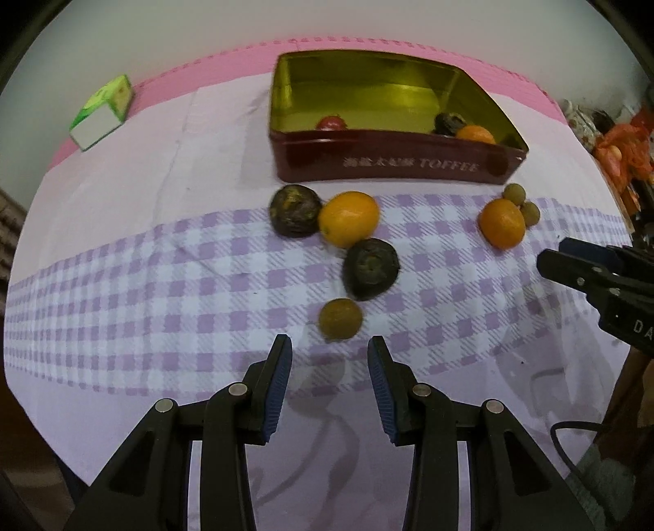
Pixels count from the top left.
the small brown round fruit near (x=341, y=317) / the red fruit near (x=330, y=122) distance: 0.16 meters
the small brown round fruit near (x=341, y=317) depth: 0.14 meters
the red fruit near (x=330, y=122) depth (from camera): 0.18 meters
